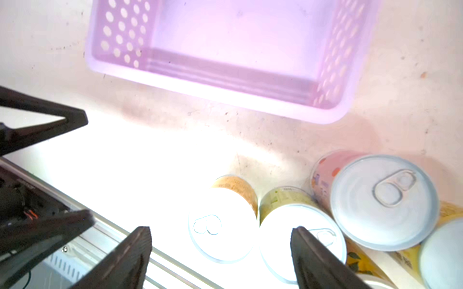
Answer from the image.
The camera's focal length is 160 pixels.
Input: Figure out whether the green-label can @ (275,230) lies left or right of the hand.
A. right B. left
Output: A
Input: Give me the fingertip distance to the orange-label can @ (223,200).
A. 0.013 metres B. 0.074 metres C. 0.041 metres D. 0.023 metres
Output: B
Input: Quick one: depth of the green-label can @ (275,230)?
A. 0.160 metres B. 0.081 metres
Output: A
